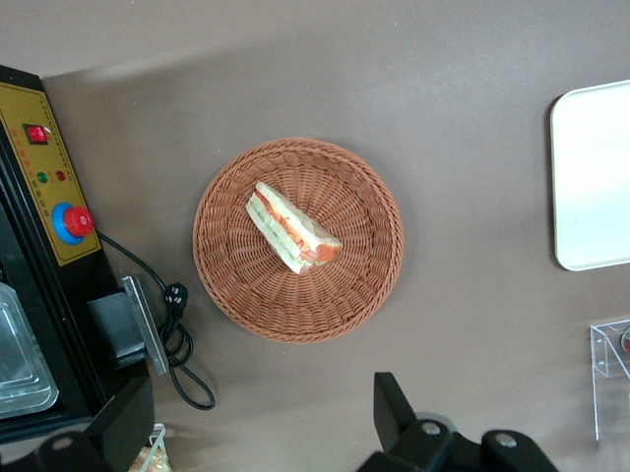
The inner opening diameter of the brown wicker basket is 0.271 m.
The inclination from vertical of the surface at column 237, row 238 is 87°.
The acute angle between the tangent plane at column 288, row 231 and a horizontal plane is 42°.
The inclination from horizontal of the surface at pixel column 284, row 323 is 53°.
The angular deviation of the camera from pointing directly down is 12°.
